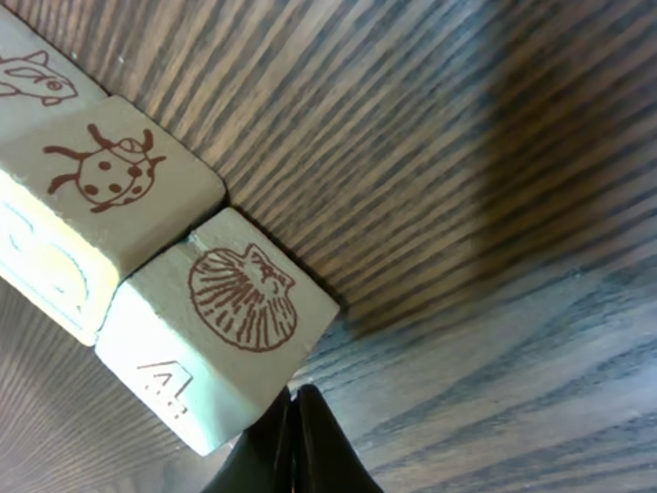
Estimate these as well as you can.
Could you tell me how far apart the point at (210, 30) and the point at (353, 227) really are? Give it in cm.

Roughly 4.2 cm.

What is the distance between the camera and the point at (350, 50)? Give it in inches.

Roughly 2.6 in from the viewpoint.

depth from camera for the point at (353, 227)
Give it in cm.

About 8.3 cm.

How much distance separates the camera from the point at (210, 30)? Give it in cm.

About 7.3 cm from the camera.

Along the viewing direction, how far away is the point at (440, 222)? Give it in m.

About 0.076 m.

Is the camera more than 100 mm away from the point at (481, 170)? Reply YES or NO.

NO

